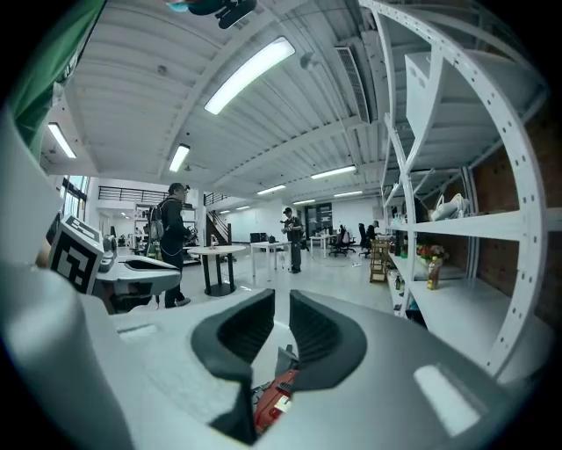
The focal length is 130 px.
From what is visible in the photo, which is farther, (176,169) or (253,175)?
(253,175)

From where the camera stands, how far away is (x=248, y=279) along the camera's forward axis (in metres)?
2.765

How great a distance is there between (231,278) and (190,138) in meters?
2.800

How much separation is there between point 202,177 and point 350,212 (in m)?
5.525

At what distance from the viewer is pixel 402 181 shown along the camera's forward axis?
81.9 cm

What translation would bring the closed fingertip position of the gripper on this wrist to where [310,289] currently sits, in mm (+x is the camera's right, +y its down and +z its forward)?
(486, 1015, 2034)

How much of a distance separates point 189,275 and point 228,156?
307.8cm

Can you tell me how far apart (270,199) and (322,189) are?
1.996m

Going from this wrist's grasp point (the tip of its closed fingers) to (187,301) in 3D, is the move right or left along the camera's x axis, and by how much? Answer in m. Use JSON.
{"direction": "left", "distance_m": 1.356}

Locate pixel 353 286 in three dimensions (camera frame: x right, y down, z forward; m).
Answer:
(1.246, 1.030, 2.067)

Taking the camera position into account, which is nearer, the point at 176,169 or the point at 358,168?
the point at 176,169

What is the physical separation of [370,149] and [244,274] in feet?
14.434

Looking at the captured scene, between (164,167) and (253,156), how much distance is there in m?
2.481

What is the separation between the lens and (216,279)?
8.677 ft

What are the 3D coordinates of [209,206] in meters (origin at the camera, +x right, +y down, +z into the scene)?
(-3.199, -0.900, 5.354)

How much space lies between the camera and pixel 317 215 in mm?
5068

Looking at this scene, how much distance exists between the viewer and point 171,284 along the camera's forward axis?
6.49 inches

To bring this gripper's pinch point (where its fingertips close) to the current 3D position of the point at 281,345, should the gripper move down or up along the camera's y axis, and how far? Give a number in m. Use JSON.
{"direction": "down", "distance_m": 0.998}

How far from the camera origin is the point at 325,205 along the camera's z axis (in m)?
4.944

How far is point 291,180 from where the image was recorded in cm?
479.8

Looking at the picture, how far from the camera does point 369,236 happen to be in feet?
13.332

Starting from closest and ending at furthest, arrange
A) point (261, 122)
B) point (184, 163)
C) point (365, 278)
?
point (261, 122), point (365, 278), point (184, 163)

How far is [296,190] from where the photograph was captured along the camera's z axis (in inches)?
189.96

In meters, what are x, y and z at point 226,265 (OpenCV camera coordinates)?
(-1.740, 1.183, 3.837)

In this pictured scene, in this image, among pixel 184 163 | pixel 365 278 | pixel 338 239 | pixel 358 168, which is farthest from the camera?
pixel 338 239

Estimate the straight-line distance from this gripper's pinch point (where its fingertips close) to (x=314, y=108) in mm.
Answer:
2533

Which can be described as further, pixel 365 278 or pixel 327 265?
pixel 327 265
